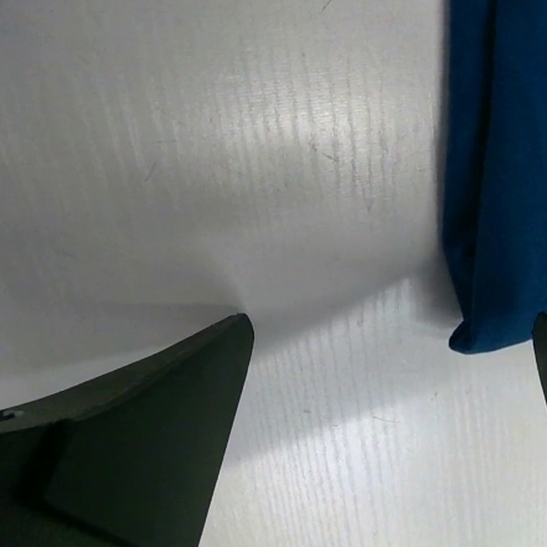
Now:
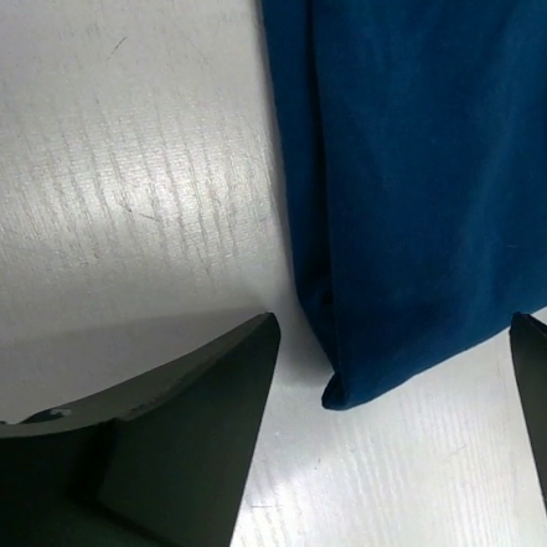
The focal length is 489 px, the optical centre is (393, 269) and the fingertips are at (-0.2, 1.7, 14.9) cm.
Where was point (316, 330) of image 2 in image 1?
[455, 278]
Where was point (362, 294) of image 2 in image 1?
[500, 252]
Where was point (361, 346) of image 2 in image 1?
[494, 300]
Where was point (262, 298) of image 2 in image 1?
[410, 241]
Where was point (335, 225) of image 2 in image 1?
[485, 183]
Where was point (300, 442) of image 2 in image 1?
[423, 373]
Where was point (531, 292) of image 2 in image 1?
out of view
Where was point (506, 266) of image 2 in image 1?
out of view
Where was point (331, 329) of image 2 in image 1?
[467, 279]
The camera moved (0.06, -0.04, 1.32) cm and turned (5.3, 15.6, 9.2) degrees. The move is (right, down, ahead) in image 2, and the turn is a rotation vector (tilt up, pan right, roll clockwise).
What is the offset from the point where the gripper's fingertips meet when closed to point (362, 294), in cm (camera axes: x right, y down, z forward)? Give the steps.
Match in image 1: (500, 252)
Lens distortion: small
With the camera's turn undone = (500, 252) rotated by (-5.3, -15.6, -9.2) degrees = (365, 291)
Parallax in x = 365 - 362 = 3 px, too small to triangulate
Depth: about 15.4 cm
Right of the camera = (x - centre x) * depth / focal length = (362 - 393) * 15.4 / 489 = -1.0 cm
Down from the camera = (y - centre y) * depth / focal length = (294 - 269) * 15.4 / 489 = 0.8 cm
From the fingertips = (right, down, depth) - fingertips = (-1.0, 0.8, 15.4) - (-0.2, 1.7, 14.9) = (-0.8, -0.9, 0.5) cm
Would the fingertips close on that exact spot? maybe
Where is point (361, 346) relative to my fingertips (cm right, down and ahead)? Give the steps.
Match in image 1: (494, 300)
Lens distortion: small
With the camera's turn undone = (494, 300) rotated by (-5.3, -15.6, -9.2) degrees = (367, 339)
Parallax in y = 339 - 346 = -7 px, too small to triangulate
Depth: about 15.4 cm
Right of the camera = (x - centre x) * depth / focal length = (361 - 393) * 15.4 / 489 = -1.0 cm
Down from the camera = (y - centre y) * depth / focal length = (346 - 269) * 15.4 / 489 = 2.4 cm
From the fingertips = (right, down, depth) - fingertips = (-1.0, 2.4, 15.4) - (-0.2, 1.7, 14.9) = (-0.8, 0.7, 0.5) cm
Would the fingertips close on that exact spot? yes
